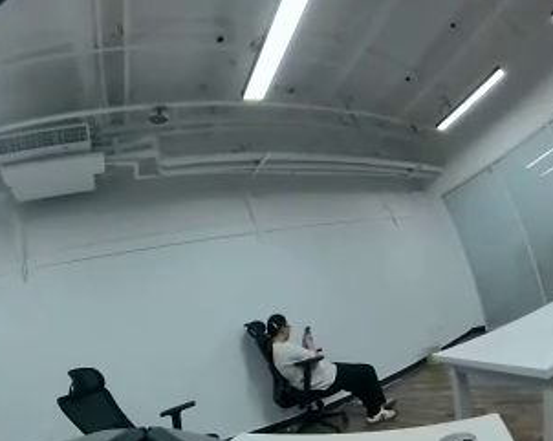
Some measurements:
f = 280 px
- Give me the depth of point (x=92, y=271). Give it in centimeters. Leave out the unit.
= 206.9
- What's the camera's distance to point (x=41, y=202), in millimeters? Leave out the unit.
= 2128
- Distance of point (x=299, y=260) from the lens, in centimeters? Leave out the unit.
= 319.4
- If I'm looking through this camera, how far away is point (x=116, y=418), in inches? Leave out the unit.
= 42.1
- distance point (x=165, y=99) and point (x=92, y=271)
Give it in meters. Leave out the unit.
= 1.937
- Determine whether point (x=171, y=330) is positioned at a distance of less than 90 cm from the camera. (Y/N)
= N
